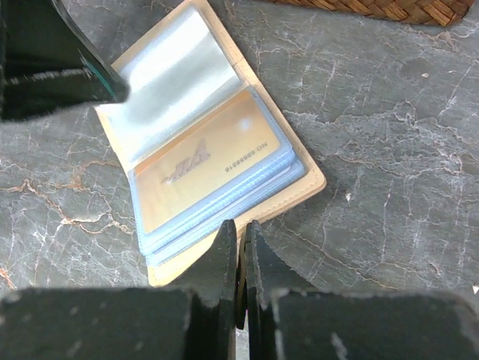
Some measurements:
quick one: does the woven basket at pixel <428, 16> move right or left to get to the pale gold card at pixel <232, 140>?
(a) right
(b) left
b
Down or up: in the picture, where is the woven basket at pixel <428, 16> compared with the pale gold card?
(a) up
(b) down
a
